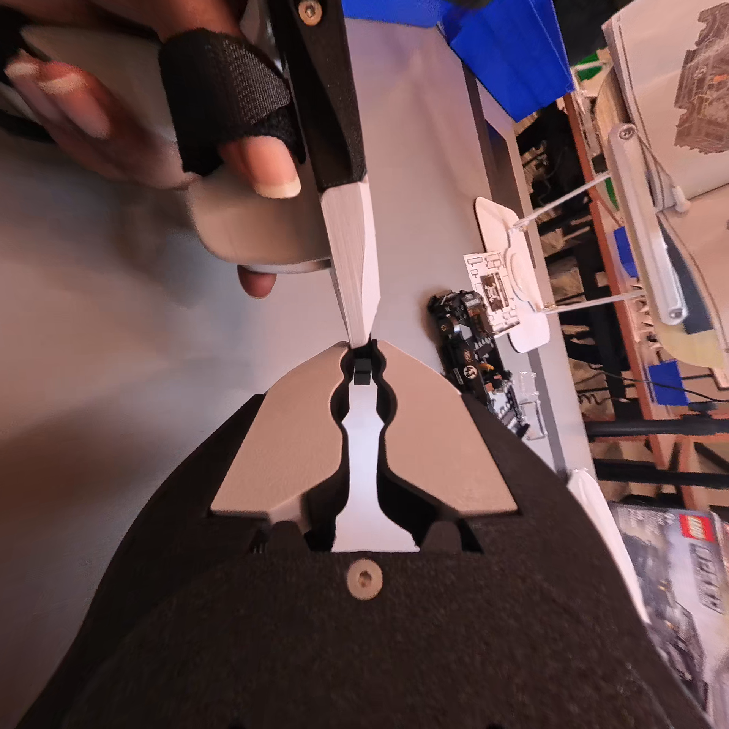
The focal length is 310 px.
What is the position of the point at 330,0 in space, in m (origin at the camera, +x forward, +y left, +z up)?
(0.071, 0.008, 0.084)

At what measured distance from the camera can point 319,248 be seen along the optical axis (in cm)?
10.2

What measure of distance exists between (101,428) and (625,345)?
1.740 meters

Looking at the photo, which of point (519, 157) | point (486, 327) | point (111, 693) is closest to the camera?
point (111, 693)

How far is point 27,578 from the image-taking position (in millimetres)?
104

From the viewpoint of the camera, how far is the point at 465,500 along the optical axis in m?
0.065

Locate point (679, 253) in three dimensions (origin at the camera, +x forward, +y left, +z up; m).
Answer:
(0.298, -0.307, 0.108)

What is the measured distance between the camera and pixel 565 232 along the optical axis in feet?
7.077

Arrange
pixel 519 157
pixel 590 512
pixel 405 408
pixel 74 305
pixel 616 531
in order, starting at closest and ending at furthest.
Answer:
1. pixel 405 408
2. pixel 74 305
3. pixel 616 531
4. pixel 590 512
5. pixel 519 157

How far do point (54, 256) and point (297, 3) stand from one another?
0.129 meters

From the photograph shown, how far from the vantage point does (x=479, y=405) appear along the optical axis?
91 mm

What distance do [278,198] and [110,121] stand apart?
5.3 cm

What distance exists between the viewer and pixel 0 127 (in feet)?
0.384

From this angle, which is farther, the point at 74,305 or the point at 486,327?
the point at 486,327

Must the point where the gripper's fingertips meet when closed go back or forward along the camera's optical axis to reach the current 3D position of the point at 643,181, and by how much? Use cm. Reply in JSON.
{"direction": "forward", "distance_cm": 16.0}

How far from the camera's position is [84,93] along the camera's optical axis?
0.084 metres

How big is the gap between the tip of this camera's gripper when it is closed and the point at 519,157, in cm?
68.6

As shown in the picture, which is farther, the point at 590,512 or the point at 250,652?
the point at 590,512

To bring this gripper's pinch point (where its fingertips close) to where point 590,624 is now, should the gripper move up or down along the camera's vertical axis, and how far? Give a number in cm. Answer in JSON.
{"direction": "down", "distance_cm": 4.7}

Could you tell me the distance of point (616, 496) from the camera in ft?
8.433

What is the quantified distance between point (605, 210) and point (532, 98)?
4.170ft

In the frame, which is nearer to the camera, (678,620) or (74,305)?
(74,305)

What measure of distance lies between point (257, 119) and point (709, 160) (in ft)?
1.364

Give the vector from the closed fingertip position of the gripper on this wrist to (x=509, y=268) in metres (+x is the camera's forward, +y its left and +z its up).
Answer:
(0.296, -0.209, 0.130)

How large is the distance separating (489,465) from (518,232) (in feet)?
1.775

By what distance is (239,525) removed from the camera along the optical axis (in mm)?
61

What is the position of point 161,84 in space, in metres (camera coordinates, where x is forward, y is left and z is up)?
(0.097, 0.064, 0.089)
